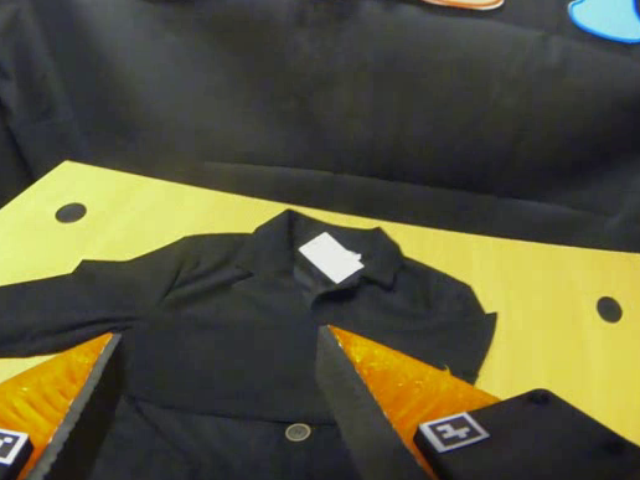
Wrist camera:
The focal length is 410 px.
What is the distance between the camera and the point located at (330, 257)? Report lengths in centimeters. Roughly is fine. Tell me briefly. The depth is 53 cm.
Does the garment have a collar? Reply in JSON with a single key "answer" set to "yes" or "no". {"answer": "yes"}
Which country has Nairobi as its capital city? Nairobi is the capital of Kenya.
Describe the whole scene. A dark garment is spread out on a yellowish table, with a white piece at its neck. Two gripper fingers reach in from the bottom of the view, and dark fabric hangs behind the table. Parts of an orange-edged item and a blue item show at the top edge.
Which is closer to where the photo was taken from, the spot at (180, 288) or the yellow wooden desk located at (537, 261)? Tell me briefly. The spot at (180, 288) is nearer.
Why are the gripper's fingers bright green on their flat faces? They aren't green; the flat faces of the gripper's fingers are orange.
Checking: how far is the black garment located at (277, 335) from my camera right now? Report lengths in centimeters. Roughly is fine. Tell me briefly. Roughly 41 cm.
